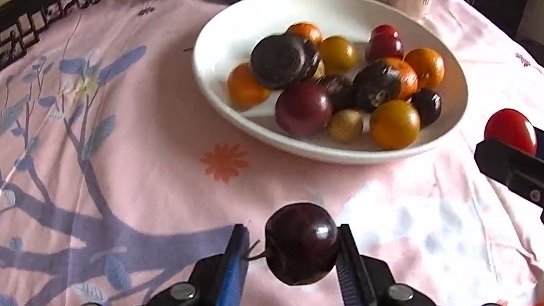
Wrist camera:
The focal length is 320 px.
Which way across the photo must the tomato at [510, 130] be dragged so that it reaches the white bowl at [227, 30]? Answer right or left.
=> left
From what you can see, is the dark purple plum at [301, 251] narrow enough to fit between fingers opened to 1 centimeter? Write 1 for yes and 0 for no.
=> 0
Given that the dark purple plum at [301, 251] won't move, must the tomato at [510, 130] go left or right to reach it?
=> left
